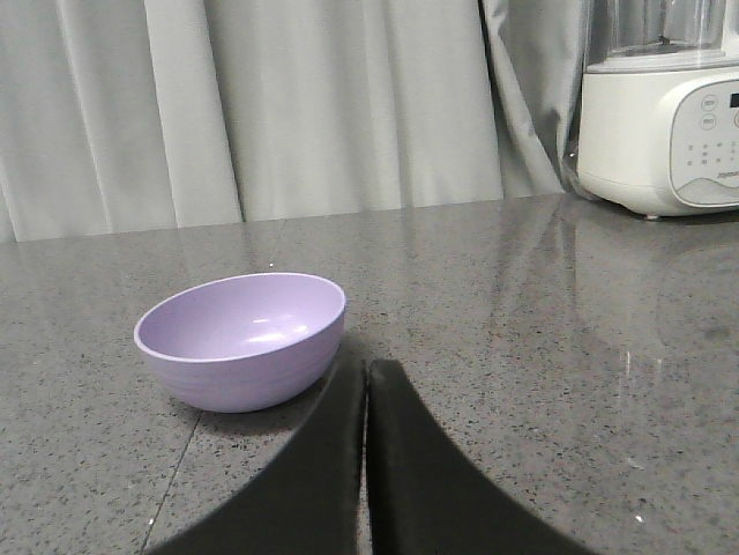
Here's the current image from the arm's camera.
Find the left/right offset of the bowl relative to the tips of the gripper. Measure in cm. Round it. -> 9 to the left
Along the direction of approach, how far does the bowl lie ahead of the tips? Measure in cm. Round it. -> 27
